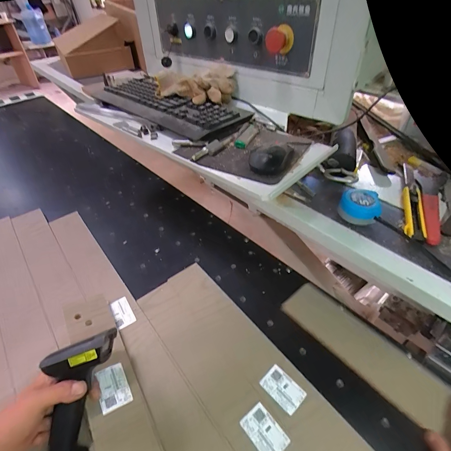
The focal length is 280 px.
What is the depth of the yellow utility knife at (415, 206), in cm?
54.1
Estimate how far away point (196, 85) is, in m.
0.656
